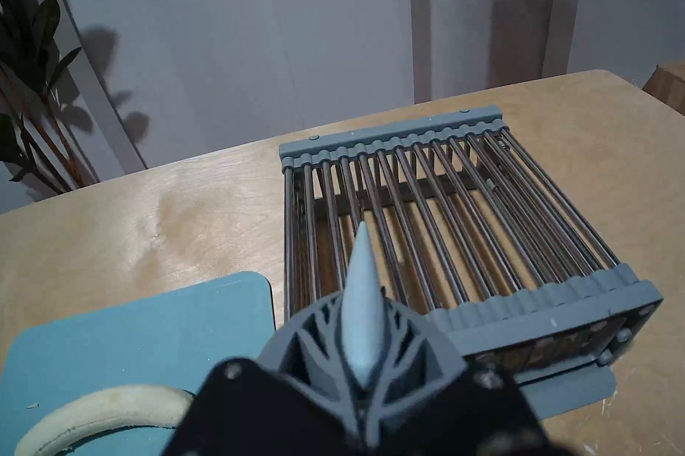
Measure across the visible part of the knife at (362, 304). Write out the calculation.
Real span ≈ 1.3 cm
Endpoints: (341, 304), (384, 304)
Span in the image = 384 - 341 = 43 px
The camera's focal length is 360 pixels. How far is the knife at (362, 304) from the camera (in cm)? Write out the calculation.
Distance = focal length × real span / span in the image = 360 × 1.3 / 43 = 10.9 cm
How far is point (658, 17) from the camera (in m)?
1.583
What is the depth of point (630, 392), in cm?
21.6
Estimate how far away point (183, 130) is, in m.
1.610
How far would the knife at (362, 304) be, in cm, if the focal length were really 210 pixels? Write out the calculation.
Distance = focal length × real span / span in the image = 210 × 1.3 / 43 = 6.3 cm
